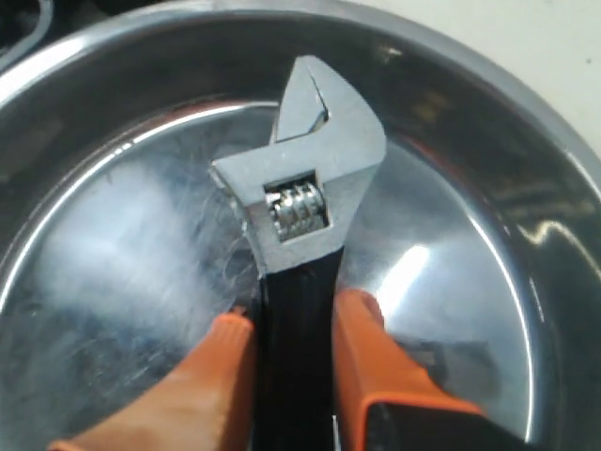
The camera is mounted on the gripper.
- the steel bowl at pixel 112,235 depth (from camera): 0.17 meters.
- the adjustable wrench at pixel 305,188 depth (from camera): 0.12 meters.
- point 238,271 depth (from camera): 0.17 meters.
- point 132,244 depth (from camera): 0.17 meters.
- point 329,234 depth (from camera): 0.12 meters.
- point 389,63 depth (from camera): 0.15 meters.
